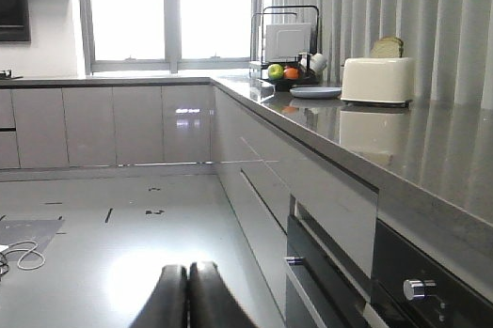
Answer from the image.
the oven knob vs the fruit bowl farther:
The fruit bowl.
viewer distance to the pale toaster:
1.5 m.
